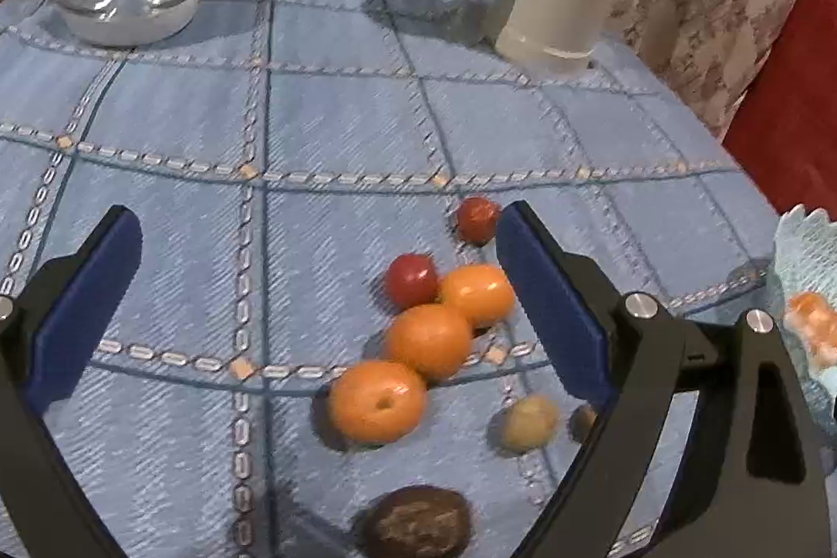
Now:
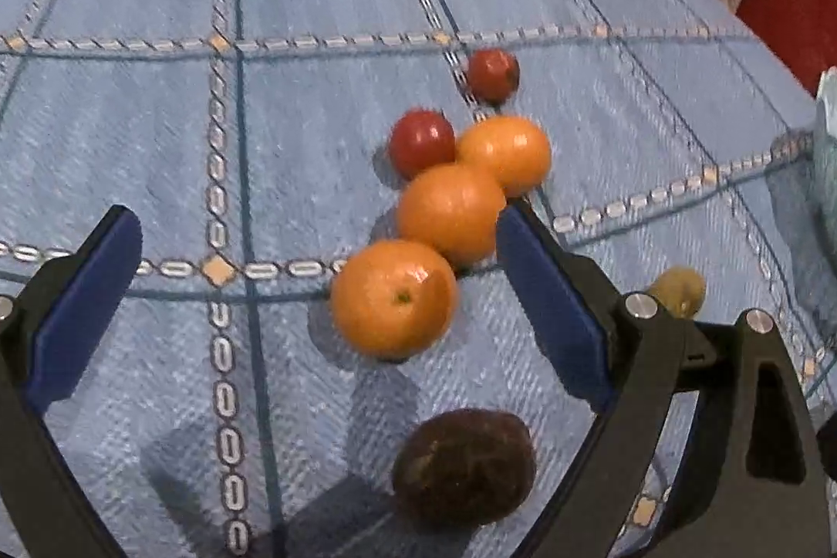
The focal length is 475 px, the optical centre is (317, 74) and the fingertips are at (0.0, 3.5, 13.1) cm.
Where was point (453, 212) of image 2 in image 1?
[429, 342]
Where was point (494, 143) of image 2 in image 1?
[470, 287]
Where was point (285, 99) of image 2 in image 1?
[302, 229]
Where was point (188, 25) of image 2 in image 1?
[221, 149]
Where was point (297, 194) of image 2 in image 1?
[307, 313]
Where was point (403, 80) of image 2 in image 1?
[402, 219]
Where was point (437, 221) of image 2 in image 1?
[416, 348]
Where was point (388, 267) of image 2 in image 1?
[375, 380]
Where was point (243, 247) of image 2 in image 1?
[262, 352]
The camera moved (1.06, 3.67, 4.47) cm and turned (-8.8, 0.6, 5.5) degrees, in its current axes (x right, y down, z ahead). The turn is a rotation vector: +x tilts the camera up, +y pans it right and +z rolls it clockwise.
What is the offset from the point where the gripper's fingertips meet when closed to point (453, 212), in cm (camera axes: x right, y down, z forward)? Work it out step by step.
Same point in image 1: (429, 342)
Lens distortion: too large to triangulate
Estimated depth ≈ 14.7 cm
Right of the camera ≈ 4.5 cm
Down from the camera ≈ 4.5 cm
From the fingertips = (right, down, depth) - fingertips = (4.5, 4.5, 14.7) - (0.0, 3.5, 13.1) = (4.5, 1.0, 1.6) cm
Is that point where the fingertips would close? maybe
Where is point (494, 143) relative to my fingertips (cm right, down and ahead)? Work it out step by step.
Same point in image 1: (470, 287)
Lens distortion: too large to triangulate
Estimated depth ≈ 17.3 cm
Right of the camera ≈ 6.8 cm
Down from the camera ≈ 2.7 cm
From the fingertips = (right, down, depth) - fingertips = (6.8, 2.7, 17.3) - (0.0, 3.5, 13.1) = (6.8, -0.8, 4.2) cm
Is that point where the fingertips would close? no
